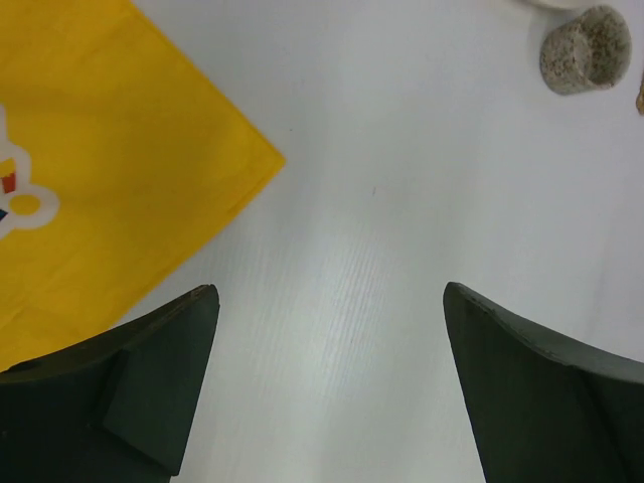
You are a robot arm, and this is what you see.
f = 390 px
Suppose a sheet of paper hides the photo's left half. Would most of the small speckled cup located at 587,52 be hidden?
Answer: no
A stop to keep the small speckled cup located at 587,52 from being dragged toward the gripper should go on which side of the small speckled cup located at 587,52, right or left, in the camera's view?
Answer: left
